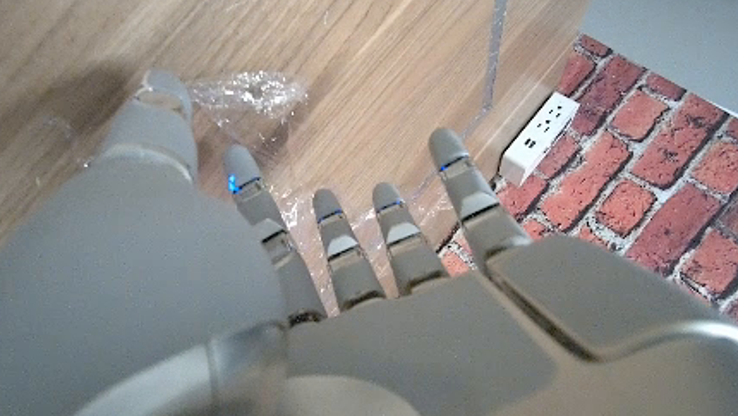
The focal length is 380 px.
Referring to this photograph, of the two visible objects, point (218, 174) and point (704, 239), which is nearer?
point (218, 174)

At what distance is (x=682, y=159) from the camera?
703 millimetres

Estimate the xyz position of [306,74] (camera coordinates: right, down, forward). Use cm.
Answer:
(-3.6, -6.9, 21.3)

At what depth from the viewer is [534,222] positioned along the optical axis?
27.75 inches

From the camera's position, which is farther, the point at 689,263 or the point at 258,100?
the point at 689,263

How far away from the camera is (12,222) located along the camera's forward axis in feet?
0.433

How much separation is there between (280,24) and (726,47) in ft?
5.850

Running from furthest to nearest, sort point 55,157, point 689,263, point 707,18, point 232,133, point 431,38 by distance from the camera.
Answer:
point 707,18, point 689,263, point 431,38, point 232,133, point 55,157

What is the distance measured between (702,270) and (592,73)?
0.358 m

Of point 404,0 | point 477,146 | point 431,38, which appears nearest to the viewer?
point 404,0

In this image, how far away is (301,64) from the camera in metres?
0.206

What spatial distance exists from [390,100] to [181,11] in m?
0.180

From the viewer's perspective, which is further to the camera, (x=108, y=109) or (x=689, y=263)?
(x=689, y=263)

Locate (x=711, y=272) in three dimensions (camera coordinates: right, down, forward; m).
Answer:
(0.508, 0.090, 0.641)

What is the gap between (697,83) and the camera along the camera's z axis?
140.0cm

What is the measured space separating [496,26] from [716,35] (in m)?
1.542

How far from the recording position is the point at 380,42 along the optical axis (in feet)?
0.817

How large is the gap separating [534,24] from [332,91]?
308 mm

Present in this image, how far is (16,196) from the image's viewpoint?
0.421ft

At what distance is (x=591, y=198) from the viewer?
703 mm

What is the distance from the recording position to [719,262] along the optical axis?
2.111ft

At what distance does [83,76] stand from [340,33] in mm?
133

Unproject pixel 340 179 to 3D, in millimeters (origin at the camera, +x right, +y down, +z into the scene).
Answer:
(-24, -21, 307)
